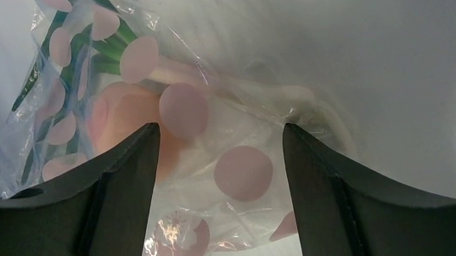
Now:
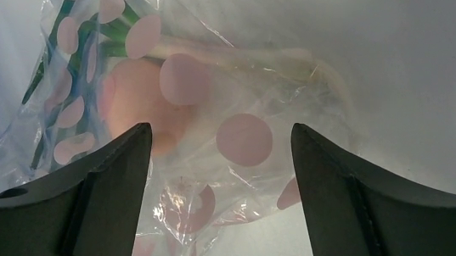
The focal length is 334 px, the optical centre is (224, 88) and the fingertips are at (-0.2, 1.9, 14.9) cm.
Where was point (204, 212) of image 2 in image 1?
[197, 248]
